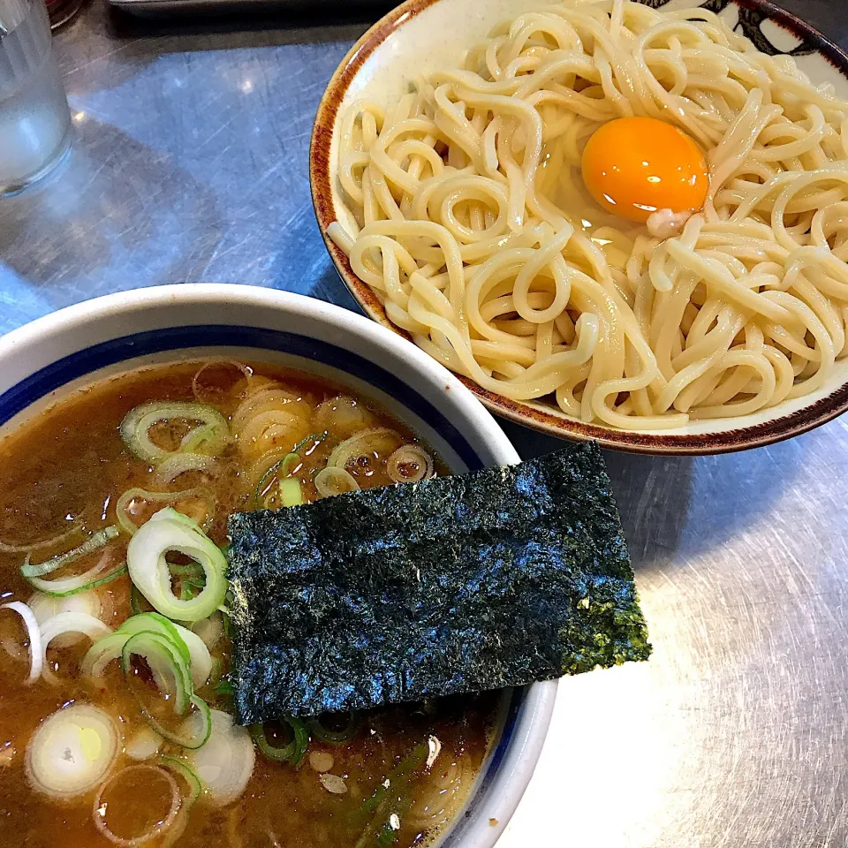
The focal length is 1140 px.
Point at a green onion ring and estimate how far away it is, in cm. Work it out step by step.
Position in the image: (70, 554)
Edges: (23, 575), (119, 531)
Size in the image = √((119 − 23)² + (575 − 531)²) = 106 px
Actual size ≈ 2.5 cm
Depth = focal length × actual size ÷ size in the image = 1140 × 2.5 ÷ 106 = 26.9 cm
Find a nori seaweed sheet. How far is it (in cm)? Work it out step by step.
Position in the image: (434, 589)
Edges: (236, 628), (624, 554)
Size in the image = √((624 − 236)² + (628 − 554)²) = 395 px
Actual size ≈ 8.9 cm
Depth = focal length × actual size ÷ size in the image = 1140 × 8.9 ÷ 395 = 25.7 cm
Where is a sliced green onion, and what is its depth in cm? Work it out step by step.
Position in the image: (151, 625)
Edges: (92, 645), (208, 648)
Size in the image = √((208 − 92)² + (648 − 645)²) = 116 px
Actual size ≈ 2.7 cm
Depth = focal length × actual size ÷ size in the image = 1140 × 2.7 ÷ 116 = 26.5 cm
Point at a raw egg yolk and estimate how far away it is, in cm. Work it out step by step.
Position in the image: (644, 169)
Edges: (583, 155), (708, 183)
Size in the image = √((708 − 583)² + (183 − 155)²) = 128 px
Actual size ≈ 4.4 cm
Depth = focal length × actual size ÷ size in the image = 1140 × 4.4 ÷ 128 = 39.2 cm
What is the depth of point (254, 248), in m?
0.404
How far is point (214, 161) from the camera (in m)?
0.427
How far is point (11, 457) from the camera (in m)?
0.279
